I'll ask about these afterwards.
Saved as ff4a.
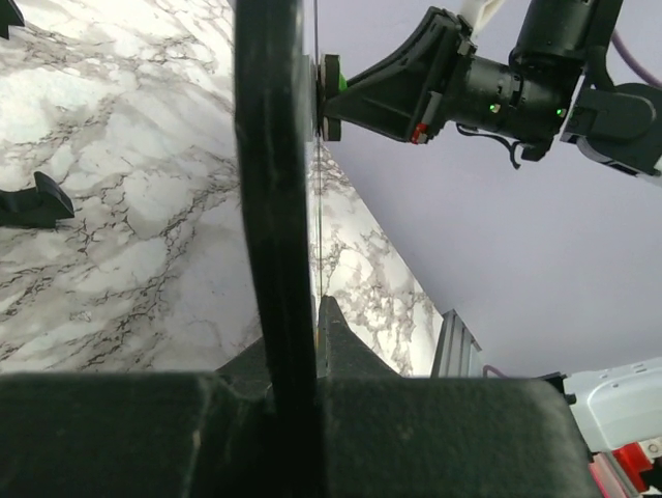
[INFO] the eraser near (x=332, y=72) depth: 34.1 centimetres
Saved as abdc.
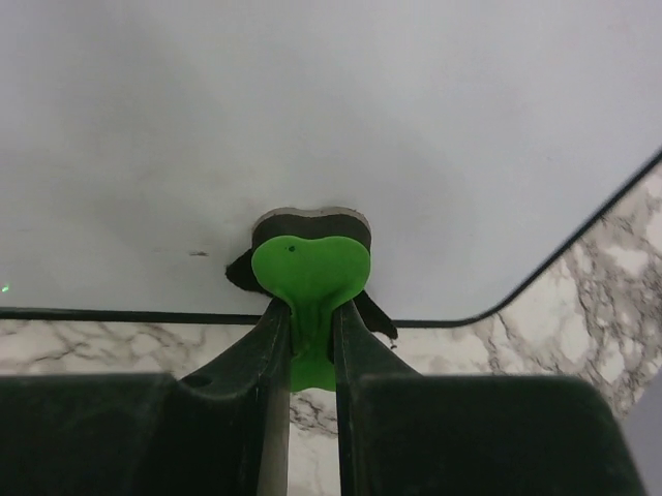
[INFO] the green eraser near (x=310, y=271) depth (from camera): 11.7 centimetres
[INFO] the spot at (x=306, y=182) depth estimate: 14.8 centimetres
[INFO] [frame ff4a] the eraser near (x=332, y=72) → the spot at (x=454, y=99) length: 10.4 centimetres
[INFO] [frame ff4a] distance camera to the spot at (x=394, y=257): 64.5 centimetres
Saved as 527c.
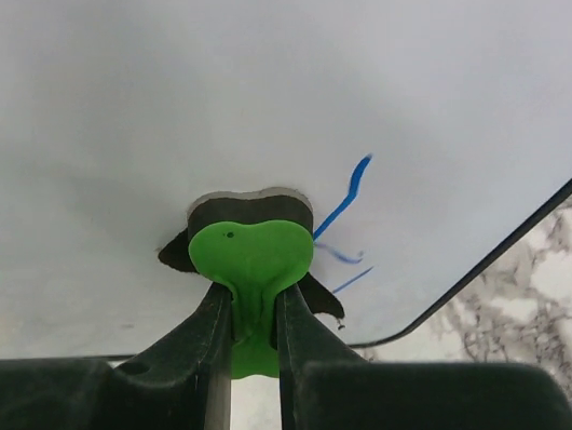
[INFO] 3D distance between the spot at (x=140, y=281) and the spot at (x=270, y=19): 10.9 centimetres
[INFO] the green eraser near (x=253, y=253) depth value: 11.8 centimetres
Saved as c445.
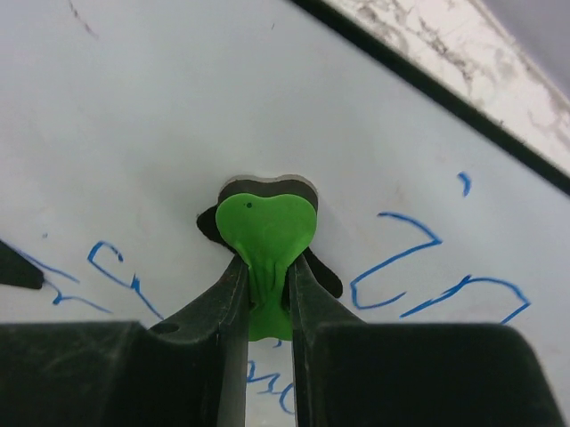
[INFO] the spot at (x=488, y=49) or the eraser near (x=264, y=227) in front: The eraser near (x=264, y=227)
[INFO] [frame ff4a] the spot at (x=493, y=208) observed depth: 63.6 centimetres
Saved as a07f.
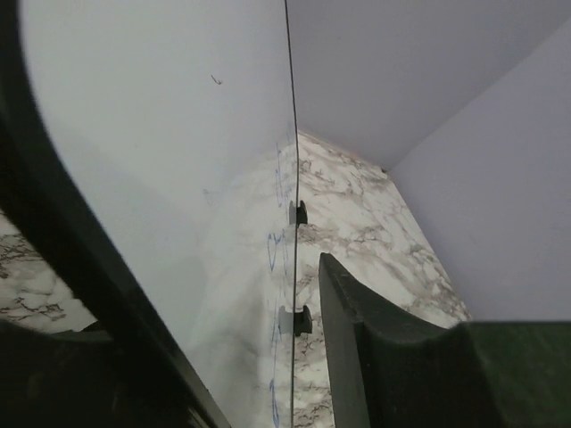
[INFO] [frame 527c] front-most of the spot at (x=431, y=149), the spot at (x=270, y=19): The spot at (x=270, y=19)
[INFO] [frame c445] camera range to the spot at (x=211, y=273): 17.9 centimetres
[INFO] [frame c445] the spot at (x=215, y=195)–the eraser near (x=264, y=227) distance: 3.6 centimetres
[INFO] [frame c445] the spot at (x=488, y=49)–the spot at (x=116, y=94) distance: 46.3 centimetres
